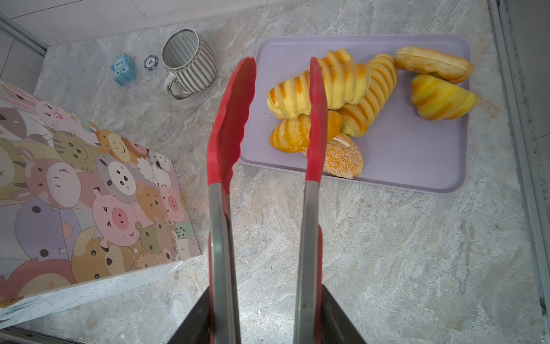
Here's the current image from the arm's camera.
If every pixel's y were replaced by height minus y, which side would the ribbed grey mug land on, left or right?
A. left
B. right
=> A
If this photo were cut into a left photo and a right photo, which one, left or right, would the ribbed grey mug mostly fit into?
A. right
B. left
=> B
